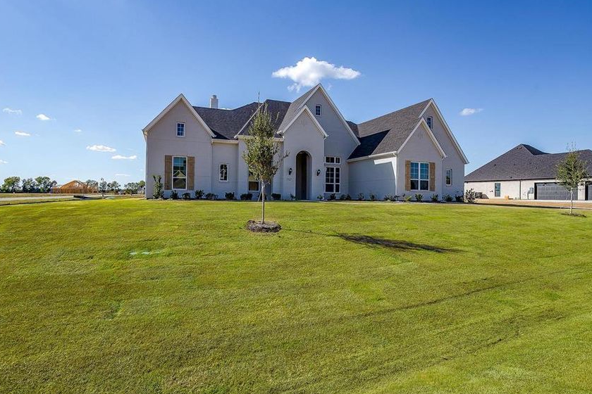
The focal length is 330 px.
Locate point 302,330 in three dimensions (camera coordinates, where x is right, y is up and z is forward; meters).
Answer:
(0.11, -2.17, 5.41)

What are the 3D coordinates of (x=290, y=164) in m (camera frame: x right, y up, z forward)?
(-0.44, 2.40, 24.16)

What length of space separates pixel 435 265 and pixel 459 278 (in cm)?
74

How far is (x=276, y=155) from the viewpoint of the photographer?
23.7 metres

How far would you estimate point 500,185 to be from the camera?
1816 inches

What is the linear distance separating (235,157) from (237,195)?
2.82 metres

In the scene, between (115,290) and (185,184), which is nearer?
(115,290)

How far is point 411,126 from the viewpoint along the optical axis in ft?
81.0

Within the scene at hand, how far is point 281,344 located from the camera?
5.04 metres

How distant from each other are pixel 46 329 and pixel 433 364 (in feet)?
18.8

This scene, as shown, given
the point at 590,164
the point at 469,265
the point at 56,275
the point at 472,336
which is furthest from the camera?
the point at 590,164

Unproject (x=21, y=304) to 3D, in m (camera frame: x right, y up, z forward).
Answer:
(-4.64, -1.81, 5.62)

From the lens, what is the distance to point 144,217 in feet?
37.8

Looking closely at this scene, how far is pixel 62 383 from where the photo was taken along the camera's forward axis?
4.09 metres

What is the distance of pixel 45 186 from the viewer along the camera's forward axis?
68922mm

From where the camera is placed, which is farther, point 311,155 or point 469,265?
point 311,155

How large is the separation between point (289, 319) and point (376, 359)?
5.15ft

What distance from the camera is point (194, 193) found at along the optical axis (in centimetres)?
2244

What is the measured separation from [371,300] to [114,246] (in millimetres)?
6320

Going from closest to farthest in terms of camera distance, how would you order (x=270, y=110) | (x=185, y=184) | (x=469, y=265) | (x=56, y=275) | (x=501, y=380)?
(x=501, y=380) → (x=56, y=275) → (x=469, y=265) → (x=185, y=184) → (x=270, y=110)

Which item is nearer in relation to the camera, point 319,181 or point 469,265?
point 469,265

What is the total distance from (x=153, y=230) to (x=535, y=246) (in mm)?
12099

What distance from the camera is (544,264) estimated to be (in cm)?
931
